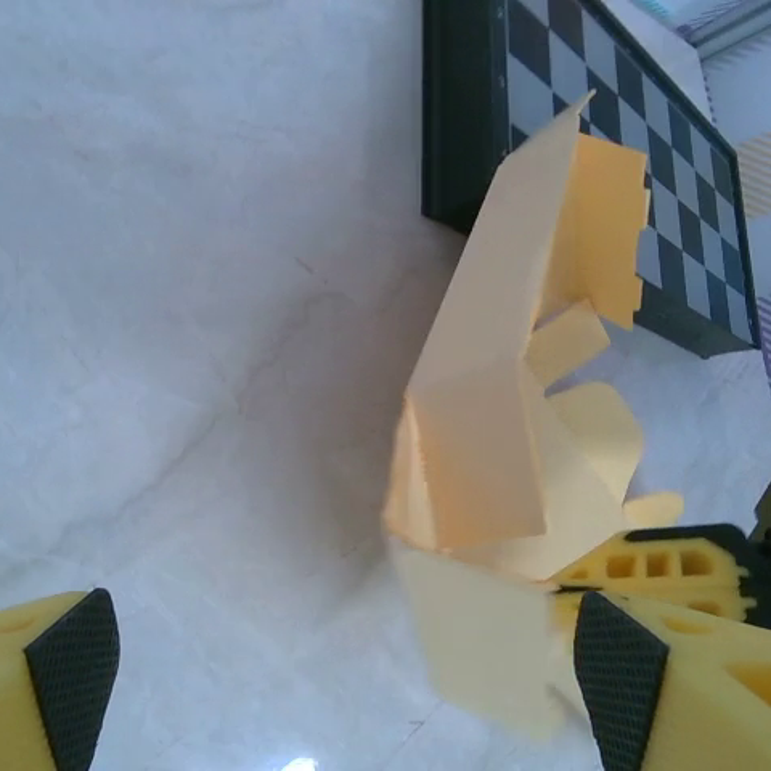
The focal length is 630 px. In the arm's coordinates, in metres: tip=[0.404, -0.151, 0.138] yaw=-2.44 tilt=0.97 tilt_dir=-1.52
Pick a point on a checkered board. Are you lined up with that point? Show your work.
Checkered board: at (562, 55)
Spot straight below the gripper: (68, 595)
Gap right in the picture ≈ 0.220 m
Gap up in the picture ≈ 0.281 m
Picture right, in the arm's axes = (cos(yaw), sin(yaw)) = (cos(-2.44), sin(-2.44)) = (-0.764, -0.645)
Picture up, in the arm's axes = (-sin(yaw), cos(yaw)) = (0.645, -0.764)
Move = gap right × picture right + gap up × picture up = 0.220 × (-0.764, -0.645) + 0.281 × (0.645, -0.764) = (0.013, -0.357) m
Target = tip + move = (0.404, -0.151) + (0.013, -0.357) = (0.417, -0.508) m
Distance to move = √(0.013² + (-0.357)²) = 0.357 m
Lined up (within 0.02 m)? 0.357 ≥ 0.02, so no
